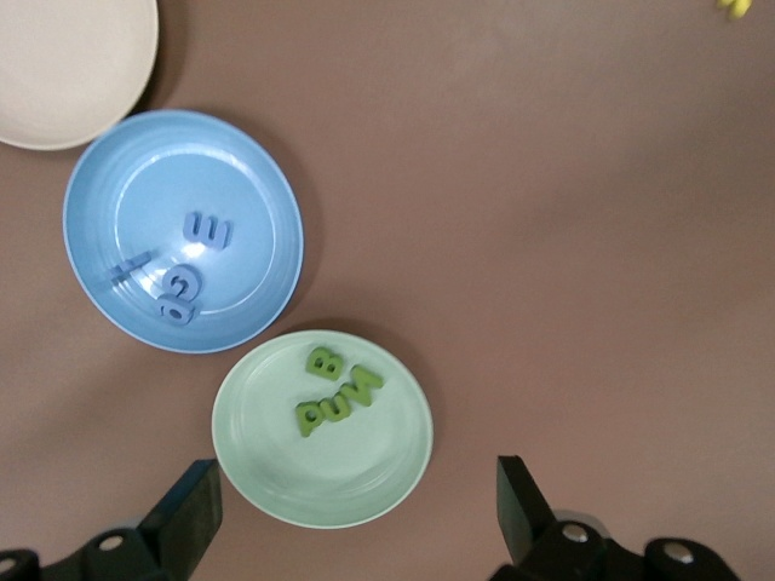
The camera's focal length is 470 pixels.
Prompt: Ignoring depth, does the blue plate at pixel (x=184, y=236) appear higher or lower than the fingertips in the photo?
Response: Higher.

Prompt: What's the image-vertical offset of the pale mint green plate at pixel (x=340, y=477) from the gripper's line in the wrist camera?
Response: 154 mm down.

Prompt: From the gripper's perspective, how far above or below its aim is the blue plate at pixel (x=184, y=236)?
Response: 80 mm up.

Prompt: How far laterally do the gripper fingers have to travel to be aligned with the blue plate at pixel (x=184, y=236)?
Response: 161 mm left.

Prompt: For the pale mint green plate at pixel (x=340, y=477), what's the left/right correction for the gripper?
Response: 35 mm left.

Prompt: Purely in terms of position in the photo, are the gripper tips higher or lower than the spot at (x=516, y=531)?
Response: Higher.

